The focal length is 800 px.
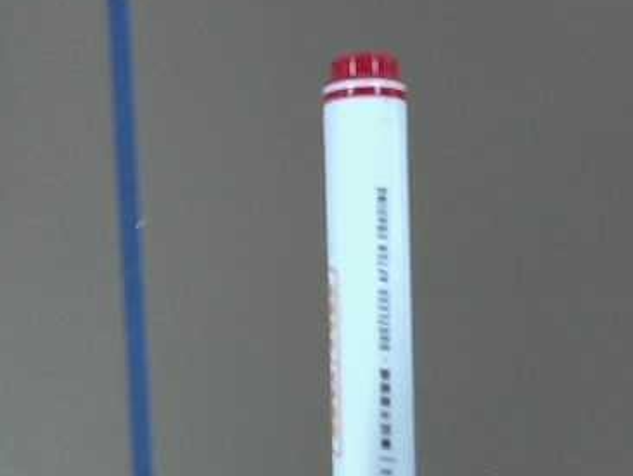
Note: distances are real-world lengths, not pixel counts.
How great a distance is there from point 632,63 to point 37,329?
0.306 meters

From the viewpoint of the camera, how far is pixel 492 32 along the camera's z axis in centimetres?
36.1

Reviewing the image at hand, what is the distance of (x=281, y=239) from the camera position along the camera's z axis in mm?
379

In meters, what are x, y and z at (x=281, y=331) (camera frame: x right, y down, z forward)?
(-0.017, 0.045, 0.383)

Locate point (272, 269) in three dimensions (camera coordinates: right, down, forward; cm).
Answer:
(-2.1, 1.5, 38.1)

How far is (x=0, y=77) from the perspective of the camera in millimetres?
384

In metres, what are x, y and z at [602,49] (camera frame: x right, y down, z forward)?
(0.127, -0.084, 0.356)

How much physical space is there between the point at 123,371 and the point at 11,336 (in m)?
0.059

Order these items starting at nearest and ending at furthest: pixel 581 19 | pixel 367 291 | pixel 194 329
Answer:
pixel 367 291
pixel 581 19
pixel 194 329

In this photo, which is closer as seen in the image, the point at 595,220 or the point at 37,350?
the point at 595,220

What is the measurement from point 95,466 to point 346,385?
0.979 feet

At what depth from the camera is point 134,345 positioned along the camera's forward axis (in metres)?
0.391

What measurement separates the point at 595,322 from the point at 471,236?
0.069 m

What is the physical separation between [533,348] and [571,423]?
3.9 centimetres

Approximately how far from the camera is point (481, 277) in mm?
372

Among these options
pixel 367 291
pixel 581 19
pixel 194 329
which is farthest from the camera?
pixel 194 329

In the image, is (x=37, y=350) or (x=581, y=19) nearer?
(x=581, y=19)

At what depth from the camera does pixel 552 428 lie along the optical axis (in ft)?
1.231

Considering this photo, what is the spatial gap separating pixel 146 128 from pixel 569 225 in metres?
0.202

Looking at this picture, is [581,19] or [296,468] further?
[296,468]

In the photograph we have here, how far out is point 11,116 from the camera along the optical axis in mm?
385

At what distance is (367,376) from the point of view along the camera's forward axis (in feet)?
0.448

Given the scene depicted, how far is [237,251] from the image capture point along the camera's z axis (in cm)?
38.1
